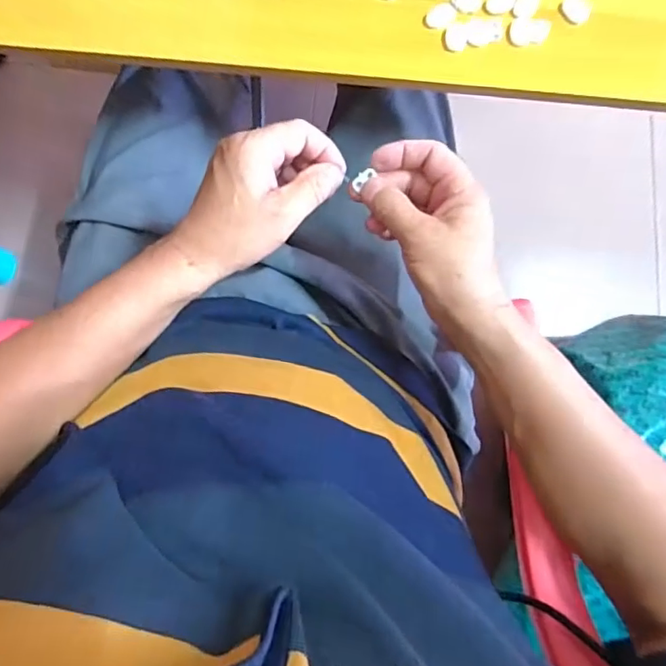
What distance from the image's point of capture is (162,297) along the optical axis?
336 mm

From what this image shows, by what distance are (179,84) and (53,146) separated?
48.4 centimetres

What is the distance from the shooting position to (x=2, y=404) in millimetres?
310

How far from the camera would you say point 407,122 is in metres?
0.521

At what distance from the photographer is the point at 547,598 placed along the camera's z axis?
37.8 centimetres

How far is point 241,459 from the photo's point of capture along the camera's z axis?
286 mm

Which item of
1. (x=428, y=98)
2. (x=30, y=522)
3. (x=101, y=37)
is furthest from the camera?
(x=428, y=98)

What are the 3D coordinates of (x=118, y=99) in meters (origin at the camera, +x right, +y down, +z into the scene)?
(-0.227, -0.247, 0.537)

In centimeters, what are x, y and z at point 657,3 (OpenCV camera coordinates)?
(25.8, -26.3, 41.8)

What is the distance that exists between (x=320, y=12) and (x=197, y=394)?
1.112 feet

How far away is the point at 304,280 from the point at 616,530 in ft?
0.905

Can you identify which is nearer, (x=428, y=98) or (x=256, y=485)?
(x=256, y=485)

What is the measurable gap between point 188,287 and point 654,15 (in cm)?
42.0

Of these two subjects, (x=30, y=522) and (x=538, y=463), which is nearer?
(x=30, y=522)

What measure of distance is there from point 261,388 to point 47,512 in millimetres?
126

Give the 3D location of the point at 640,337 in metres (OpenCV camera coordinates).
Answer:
(0.374, 0.003, 0.679)

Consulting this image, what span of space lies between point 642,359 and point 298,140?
0.510m

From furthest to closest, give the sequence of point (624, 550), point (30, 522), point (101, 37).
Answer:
point (101, 37) → point (624, 550) → point (30, 522)

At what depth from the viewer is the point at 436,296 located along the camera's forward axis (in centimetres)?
35.0

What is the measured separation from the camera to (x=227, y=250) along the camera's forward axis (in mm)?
335

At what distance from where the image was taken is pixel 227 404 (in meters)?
0.311

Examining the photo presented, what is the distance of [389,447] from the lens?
1.097 ft
